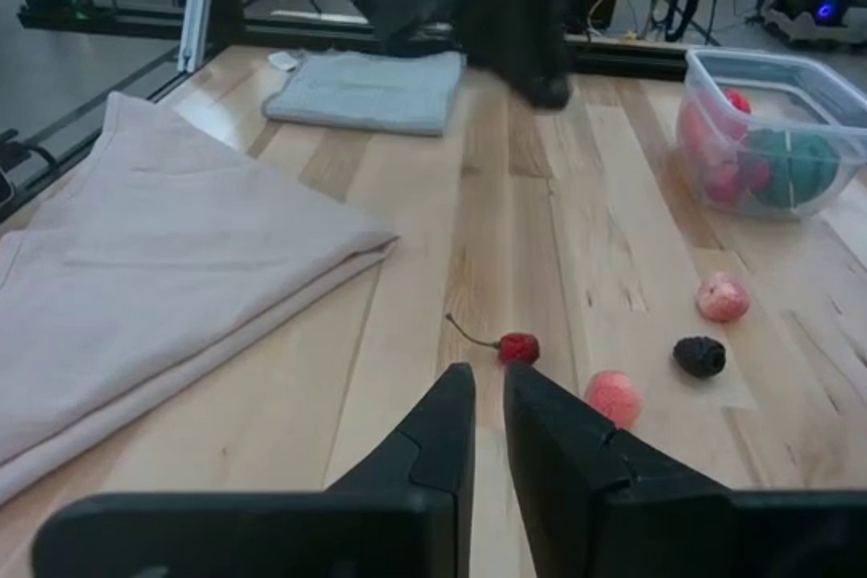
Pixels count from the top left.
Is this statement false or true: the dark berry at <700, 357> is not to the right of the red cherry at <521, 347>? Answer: false
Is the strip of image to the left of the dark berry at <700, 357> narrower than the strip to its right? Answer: no
